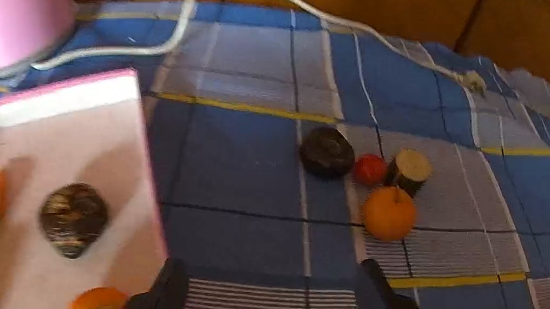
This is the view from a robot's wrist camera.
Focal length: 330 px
Q1. With the pink kettle as the reference, is the dark round fruit near (325, 151) to its left or right in the image? Format: JSON
A1. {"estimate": "right"}

Q2. With respect to the picture, does the pink kettle head down or up to reach the dark round fruit near (325, 151)? Format: JSON
A2. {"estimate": "down"}

Q3. Would the gripper, opening to 3.8 inches, be too small for the dark round fruit near (325, 151)? Format: JSON
A3. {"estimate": false}

